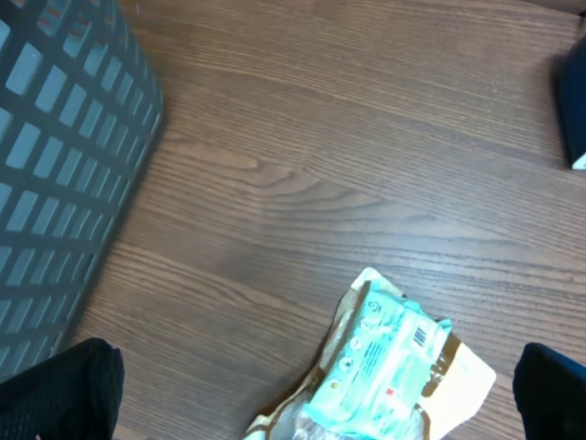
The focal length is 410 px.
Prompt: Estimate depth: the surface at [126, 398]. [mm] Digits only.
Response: 396

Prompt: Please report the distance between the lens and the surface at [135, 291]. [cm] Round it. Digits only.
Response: 41

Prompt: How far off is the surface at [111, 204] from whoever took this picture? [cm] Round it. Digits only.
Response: 36

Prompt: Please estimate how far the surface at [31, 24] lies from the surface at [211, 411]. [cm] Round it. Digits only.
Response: 34

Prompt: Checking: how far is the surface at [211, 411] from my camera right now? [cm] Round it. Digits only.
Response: 39

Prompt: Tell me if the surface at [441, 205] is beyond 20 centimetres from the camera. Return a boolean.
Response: True

